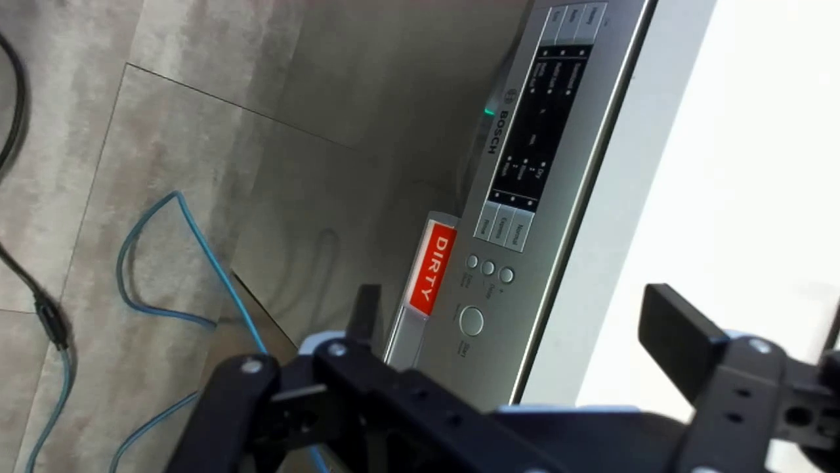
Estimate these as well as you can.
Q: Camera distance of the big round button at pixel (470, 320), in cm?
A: 35.6 centimetres.
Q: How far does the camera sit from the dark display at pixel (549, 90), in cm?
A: 34.6 centimetres.
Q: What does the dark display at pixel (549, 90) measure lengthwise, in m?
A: 0.121 metres.
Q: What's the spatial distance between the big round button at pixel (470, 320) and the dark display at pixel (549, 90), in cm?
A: 17.6 centimetres.
